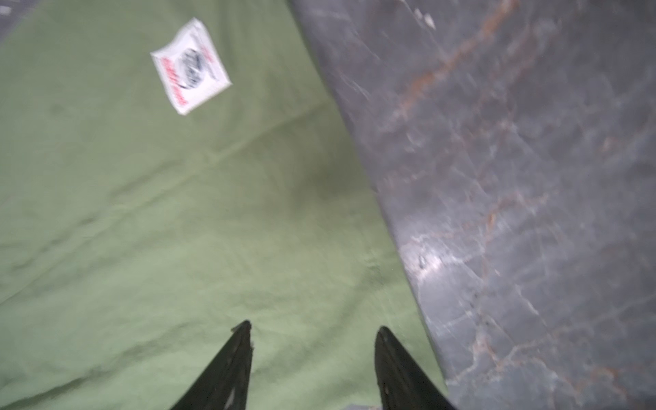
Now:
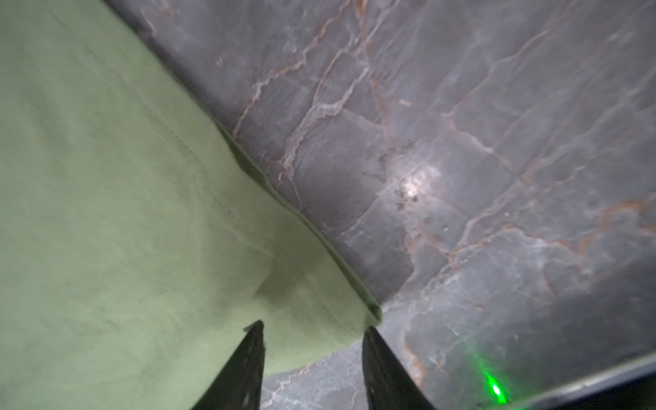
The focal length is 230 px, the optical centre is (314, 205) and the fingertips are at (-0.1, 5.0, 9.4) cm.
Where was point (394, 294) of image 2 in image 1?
[455, 376]
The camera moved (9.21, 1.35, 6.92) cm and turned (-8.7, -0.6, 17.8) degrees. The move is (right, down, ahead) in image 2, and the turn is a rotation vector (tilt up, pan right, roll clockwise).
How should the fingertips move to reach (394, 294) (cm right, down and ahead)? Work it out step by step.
In image 1: (455, 376)
Lens distortion: small
Corrected for the turn = (455, 376) rotated by (8.7, 0.6, -17.8) degrees = (484, 282)
Shift in x = 484 - 394 = 90 px
Pixels from centre = 484 - 314 = 170 px
Depth = (focal length × move right - pixels from centre × move ahead) / shift = (230 × 9.21 - 170 × 6.92) / 90 = (2118.3 - 1176.4) / 90 = 941.9 / 90 = 10.5 cm
Right of the camera ≈ 3.6 cm
Down from the camera ≈ 3.8 cm
Offset = (right, down, depth) - fingertips = (3.6, 3.8, 10.5) - (-0.1, 5.0, 9.4) = (3.7, -1.2, 1.1) cm
Between the fingers? maybe
